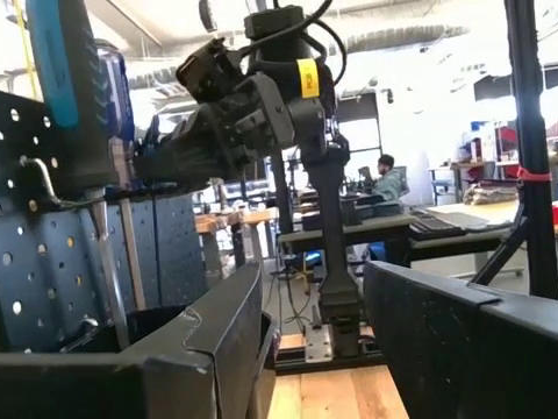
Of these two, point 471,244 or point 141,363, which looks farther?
point 471,244

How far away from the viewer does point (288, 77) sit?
1.167 feet

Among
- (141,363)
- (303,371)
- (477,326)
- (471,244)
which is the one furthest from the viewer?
(471,244)

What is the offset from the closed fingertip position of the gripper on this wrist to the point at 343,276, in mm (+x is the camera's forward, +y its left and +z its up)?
(585, -107, -104)

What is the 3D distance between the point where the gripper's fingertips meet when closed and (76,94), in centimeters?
20.5

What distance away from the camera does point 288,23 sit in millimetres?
359

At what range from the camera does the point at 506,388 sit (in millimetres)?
52

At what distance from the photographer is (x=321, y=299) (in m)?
0.697

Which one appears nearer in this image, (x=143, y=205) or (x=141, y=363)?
(x=141, y=363)

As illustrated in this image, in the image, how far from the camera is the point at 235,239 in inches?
106.45

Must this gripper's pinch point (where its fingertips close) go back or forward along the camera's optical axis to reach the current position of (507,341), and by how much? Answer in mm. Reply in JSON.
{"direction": "back", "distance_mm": 55}

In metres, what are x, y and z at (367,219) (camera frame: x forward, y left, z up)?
(1.305, -0.309, -0.035)

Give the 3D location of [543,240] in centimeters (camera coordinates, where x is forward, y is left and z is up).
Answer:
(64.3, -46.1, -5.4)

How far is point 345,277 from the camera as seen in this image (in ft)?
2.276

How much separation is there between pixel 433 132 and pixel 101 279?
498.7 centimetres

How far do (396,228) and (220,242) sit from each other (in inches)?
50.76

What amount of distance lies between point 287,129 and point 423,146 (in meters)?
4.830

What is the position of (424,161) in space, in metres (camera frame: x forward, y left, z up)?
(4.734, -1.846, 0.610)

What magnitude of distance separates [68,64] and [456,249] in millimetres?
1203

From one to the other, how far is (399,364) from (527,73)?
2.314 ft

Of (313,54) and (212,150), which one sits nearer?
(212,150)

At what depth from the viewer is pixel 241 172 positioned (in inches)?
12.58

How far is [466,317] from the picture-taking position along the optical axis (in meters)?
0.065

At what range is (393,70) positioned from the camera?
4645 mm

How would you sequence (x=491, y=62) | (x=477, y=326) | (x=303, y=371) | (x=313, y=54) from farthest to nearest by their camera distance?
(x=491, y=62) → (x=303, y=371) → (x=313, y=54) → (x=477, y=326)

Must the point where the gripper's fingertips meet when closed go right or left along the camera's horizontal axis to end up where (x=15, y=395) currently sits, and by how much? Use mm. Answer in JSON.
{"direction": "left", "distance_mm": 37}

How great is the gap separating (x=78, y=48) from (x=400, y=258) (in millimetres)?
1159
